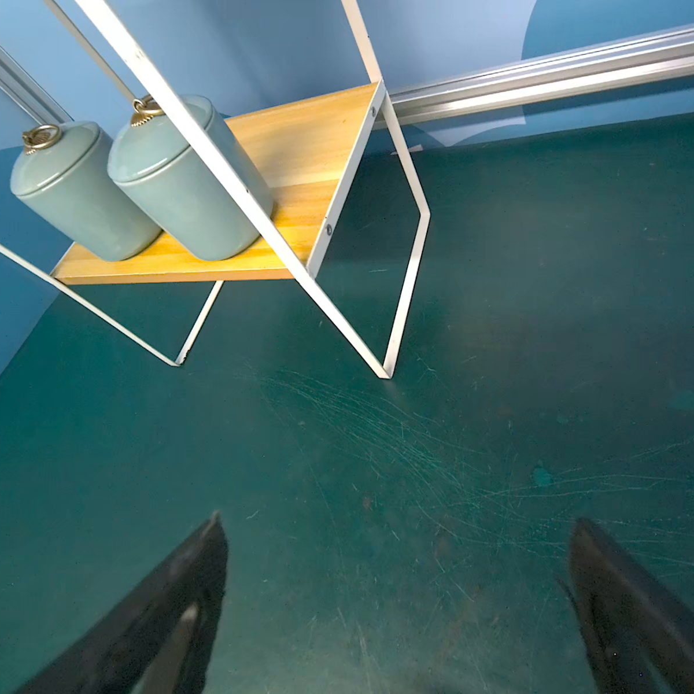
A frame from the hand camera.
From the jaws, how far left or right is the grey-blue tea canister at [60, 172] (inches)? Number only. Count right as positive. -9.4
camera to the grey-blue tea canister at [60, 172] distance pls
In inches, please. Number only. 10.9
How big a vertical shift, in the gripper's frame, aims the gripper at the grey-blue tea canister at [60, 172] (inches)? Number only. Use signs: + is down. -2.3
